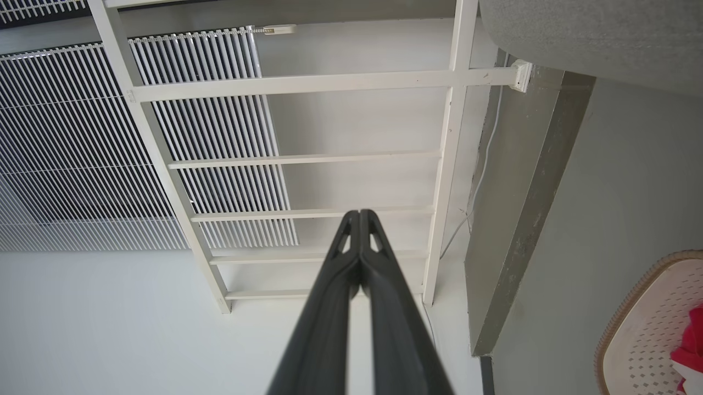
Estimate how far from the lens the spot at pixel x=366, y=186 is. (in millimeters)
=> The spot at pixel x=366, y=186 sits 1078 mm from the camera.
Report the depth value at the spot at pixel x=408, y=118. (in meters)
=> The camera sees the spot at pixel x=408, y=118 at a depth of 0.938 m.
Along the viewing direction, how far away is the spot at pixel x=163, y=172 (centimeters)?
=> The camera is separated from the spot at pixel x=163, y=172 by 78.5 cm.
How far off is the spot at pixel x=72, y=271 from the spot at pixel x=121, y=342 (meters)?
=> The spot at pixel x=72, y=271 lies at a distance from the spot at pixel x=121, y=342 of about 0.432 m.
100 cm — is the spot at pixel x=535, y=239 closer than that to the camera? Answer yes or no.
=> Yes
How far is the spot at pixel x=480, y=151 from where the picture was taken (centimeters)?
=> In camera coordinates, the spot at pixel x=480, y=151 has a depth of 92.4 cm.
